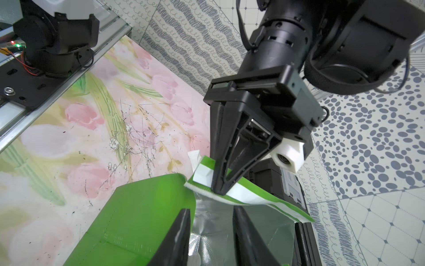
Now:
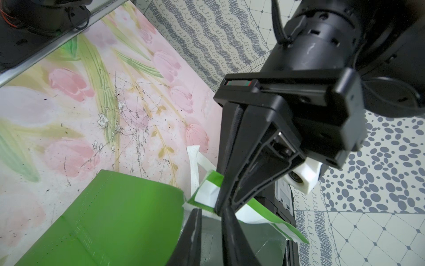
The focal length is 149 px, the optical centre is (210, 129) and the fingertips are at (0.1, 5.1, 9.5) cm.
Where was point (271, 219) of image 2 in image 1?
[267, 198]
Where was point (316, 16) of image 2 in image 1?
[273, 24]
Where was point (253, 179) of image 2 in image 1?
[241, 162]
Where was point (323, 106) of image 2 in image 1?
[279, 94]
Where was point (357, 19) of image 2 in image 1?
[306, 23]
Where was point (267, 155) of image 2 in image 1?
[251, 140]
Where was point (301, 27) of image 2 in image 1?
[262, 35]
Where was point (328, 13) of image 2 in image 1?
[281, 21]
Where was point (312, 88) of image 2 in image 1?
[269, 82]
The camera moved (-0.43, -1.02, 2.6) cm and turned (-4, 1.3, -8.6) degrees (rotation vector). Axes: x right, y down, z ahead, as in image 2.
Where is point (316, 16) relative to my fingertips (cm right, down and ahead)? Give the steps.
Match in image 1: (273, 24)
Lens distortion: small
Without the rotation = (273, 24) rotated by (4, -1.3, 8.6) degrees = (288, 20)
Parallax in x = 288 - 316 = -28 px
Pixels from centre = 288 - 210 = 78 px
Depth = (focal length · move right - pixels from centre · move ahead) / parallax = (149 · (-0.43) - 78 · 2.6) / (-28) = (-64.07 - 202.8) / (-28) = -266.87 / (-28) = 9.5 cm
Right of the camera ≈ 6.8 cm
Down from the camera ≈ -6.8 cm
Offset = (right, down, depth) - fingertips = (6.8, -6.8, 9.5) - (0.1, 5.1, 9.5) = (6.7, -11.9, 0.0) cm
Is that point where the fingertips would close? no
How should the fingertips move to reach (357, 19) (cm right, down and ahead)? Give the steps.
Match in image 1: (306, 23)
Lens distortion: small
Without the rotation = (306, 23) rotated by (4, -1.3, 8.6) degrees = (322, 25)
Parallax in x = 322 - 357 = -35 px
Pixels from centre = 322 - 210 = 112 px
Depth = (focal length · move right - pixels from centre · move ahead) / parallax = (149 · (-0.43) - 112 · 2.6) / (-35) = (-64.07 - 291.2) / (-35) = -355.27 / (-35) = 10.2 cm
Right of the camera ≈ 10.1 cm
Down from the camera ≈ -7.1 cm
Offset = (right, down, depth) - fingertips = (10.1, -7.1, 10.2) - (0.1, 5.1, 9.5) = (10.0, -12.2, 0.7) cm
Is that point where the fingertips would close? no
